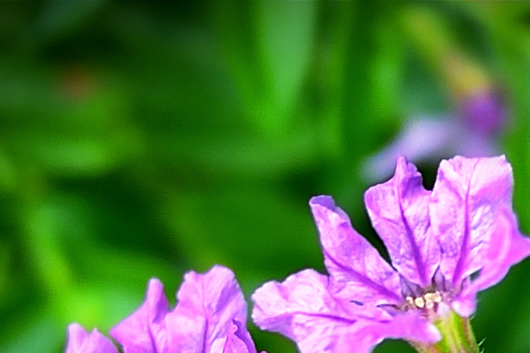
Estimate how far the wrinkled petal at (332,322) lies from the purple flower at (420,259) in the physical scene.
Answer:
0.5 cm
